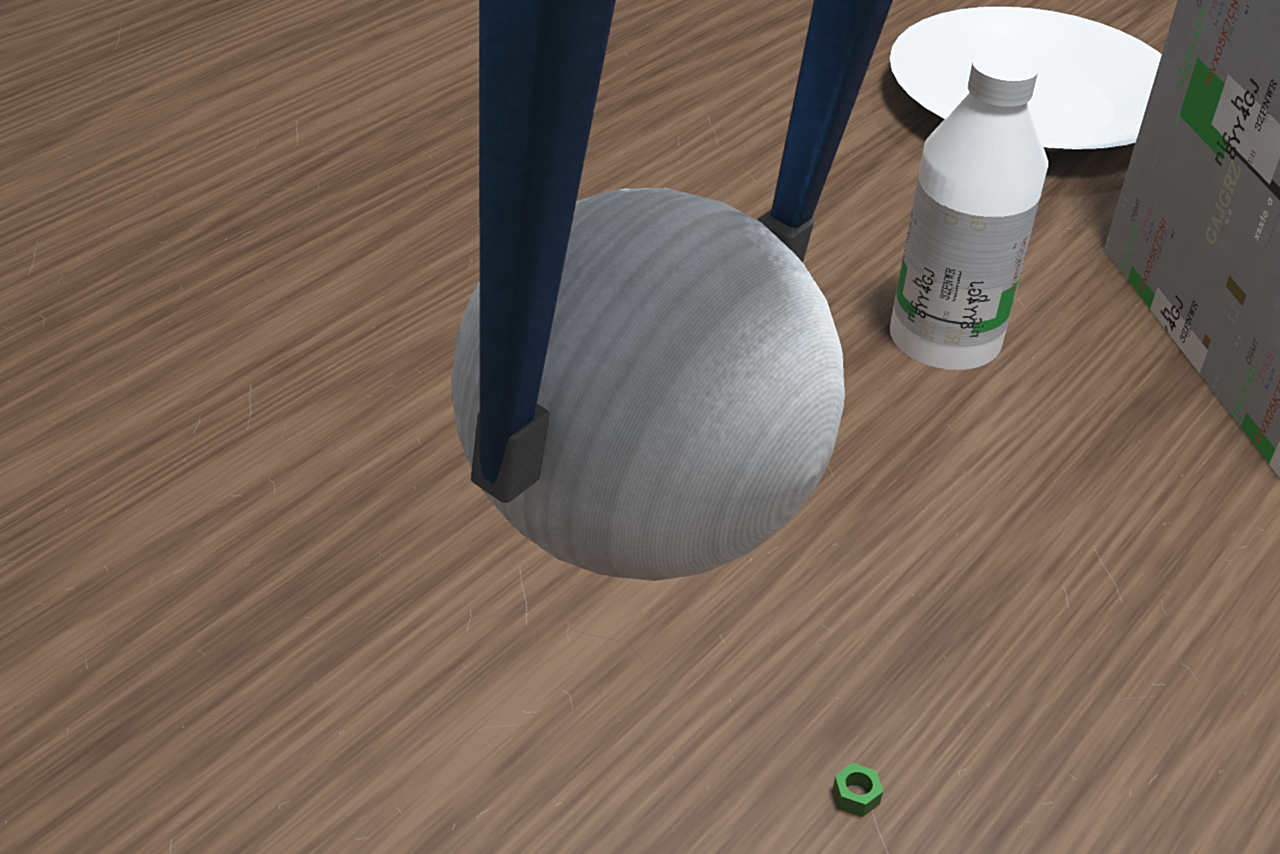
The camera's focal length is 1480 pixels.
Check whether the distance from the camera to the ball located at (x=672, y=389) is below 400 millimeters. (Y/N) Y
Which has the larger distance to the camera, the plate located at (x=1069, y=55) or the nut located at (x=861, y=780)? The plate lies farther out.
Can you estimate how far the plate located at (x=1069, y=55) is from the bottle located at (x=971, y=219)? Around 367 millimeters, point to point.
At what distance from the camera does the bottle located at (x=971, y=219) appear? Looks like 696 millimeters.
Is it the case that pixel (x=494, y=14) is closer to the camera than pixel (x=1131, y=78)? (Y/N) Y
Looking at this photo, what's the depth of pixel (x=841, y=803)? The camera is 551 millimeters from pixel (x=841, y=803).
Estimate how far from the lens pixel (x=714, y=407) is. The depth is 222 millimeters.
